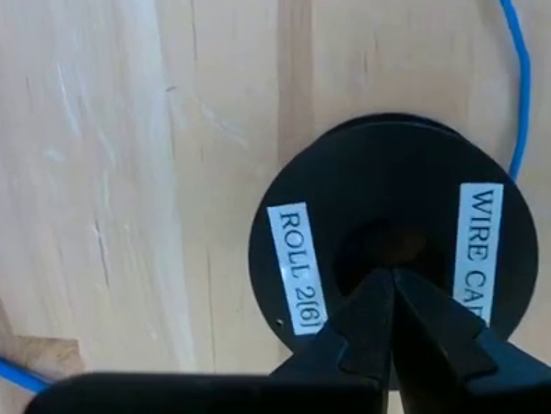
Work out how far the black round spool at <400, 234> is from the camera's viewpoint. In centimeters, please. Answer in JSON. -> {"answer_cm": 11.2}
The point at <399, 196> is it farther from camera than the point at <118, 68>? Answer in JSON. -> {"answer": false}
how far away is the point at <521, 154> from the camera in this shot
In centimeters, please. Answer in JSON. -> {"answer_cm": 11.9}
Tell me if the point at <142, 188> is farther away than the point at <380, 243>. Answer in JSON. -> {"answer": true}
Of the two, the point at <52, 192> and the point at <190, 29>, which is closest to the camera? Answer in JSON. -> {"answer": "point at <190, 29>"}
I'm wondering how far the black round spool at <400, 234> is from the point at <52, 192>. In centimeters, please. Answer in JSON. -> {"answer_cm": 11.3}
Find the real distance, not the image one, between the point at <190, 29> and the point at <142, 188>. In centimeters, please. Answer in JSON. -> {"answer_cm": 5.0}
